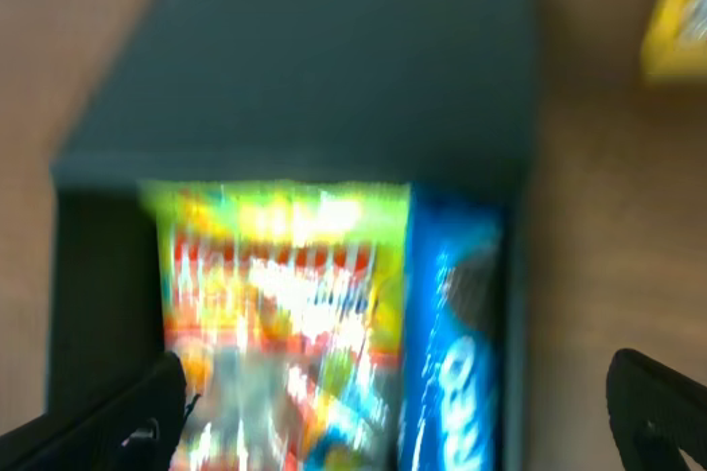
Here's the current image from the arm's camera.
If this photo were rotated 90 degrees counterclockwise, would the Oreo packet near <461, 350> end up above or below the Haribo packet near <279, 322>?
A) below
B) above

B) above

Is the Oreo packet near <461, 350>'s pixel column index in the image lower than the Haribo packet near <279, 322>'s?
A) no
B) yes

A) no

